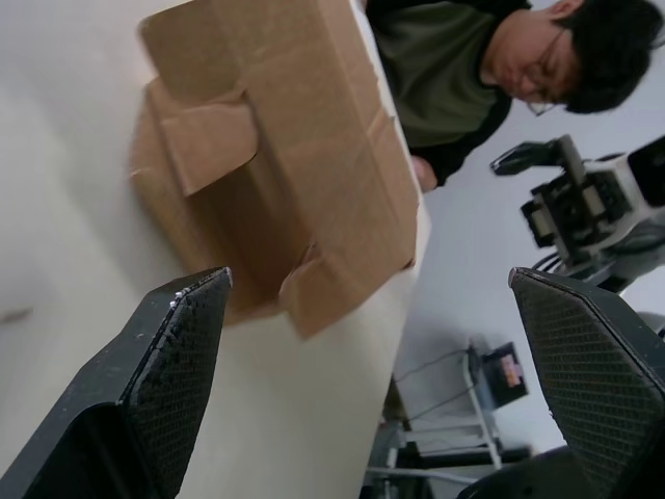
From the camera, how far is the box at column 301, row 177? 12.9cm
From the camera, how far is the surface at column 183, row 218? 13.2cm
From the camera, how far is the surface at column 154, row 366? 6.0cm
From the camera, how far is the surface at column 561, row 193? 29.3cm
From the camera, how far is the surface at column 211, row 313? 8.4cm
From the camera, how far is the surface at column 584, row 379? 7.2cm
